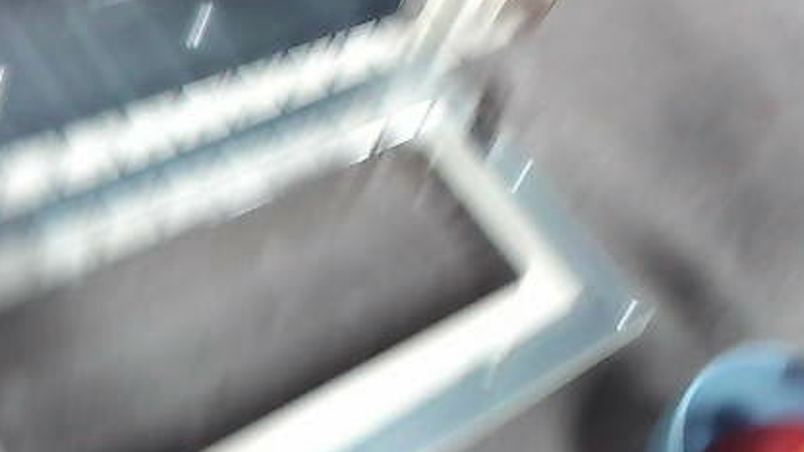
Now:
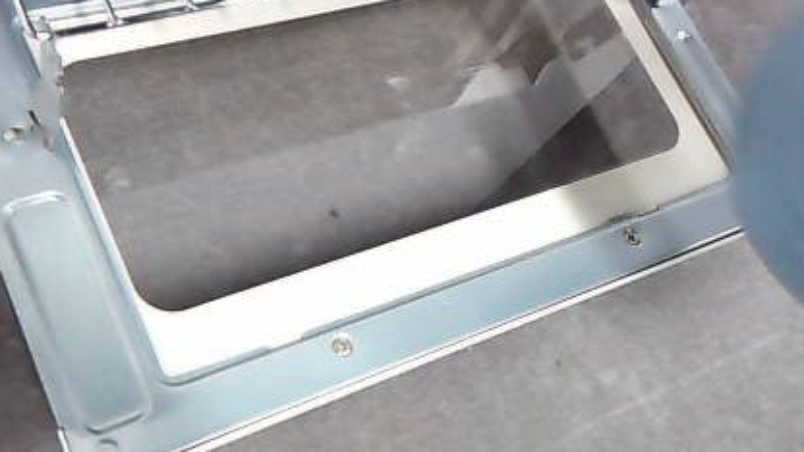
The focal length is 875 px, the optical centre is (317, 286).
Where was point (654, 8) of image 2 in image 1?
[478, 169]
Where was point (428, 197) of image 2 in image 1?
[300, 364]
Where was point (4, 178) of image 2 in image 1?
out of view
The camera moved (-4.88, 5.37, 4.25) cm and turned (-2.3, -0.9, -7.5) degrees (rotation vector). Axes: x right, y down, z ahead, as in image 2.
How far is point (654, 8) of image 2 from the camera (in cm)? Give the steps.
Same point in image 1: (478, 169)
Lens distortion: small
Without the rotation = (478, 169) rotated by (2.3, 0.9, 7.5) degrees = (510, 156)
Disparity in y = 156 − 8 = 148 px
Pixels from centre = 156 − 286 = -130 px
Depth = (focal length × move down − pixels from centre × move ahead) / disparity = (875 × 5.37 − (-130) × 4.25) / 148 = (4698.75 − (-552.5)) / 148 = 5251.25 / 148 = 35.5 cm
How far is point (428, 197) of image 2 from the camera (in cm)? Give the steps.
Same point in image 1: (300, 364)
Lens distortion: small
Without the rotation = (300, 364) rotated by (2.3, 0.9, 7.5) degrees = (306, 327)
Disparity in y = 327 − 197 = 130 px
Pixels from centre = 327 − 286 = 41 px
Depth = (focal length × move down − pixels from centre × move ahead) / disparity = (875 × 5.37 − 41 × 4.25) / 130 = (4698.75 − 174.25) / 130 = 4524.5 / 130 = 34.8 cm
